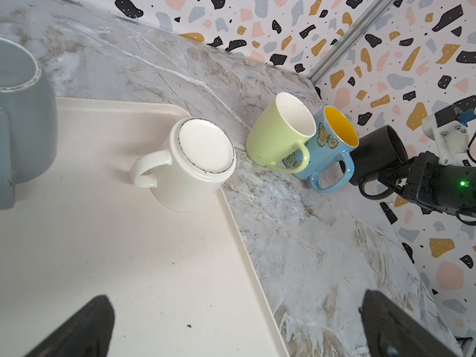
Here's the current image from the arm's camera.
Which way is the matte black mug near 376,154 from the fingertips, left or right, and how far, in centimetres? A rough figure will do. Spell it out.
Right: twenty-four centimetres
how far do the fingers have to go forward to get to the matte black mug near 376,154
Measure in centimetres. A rough figure will do. Spell it out.
Thirty-four centimetres
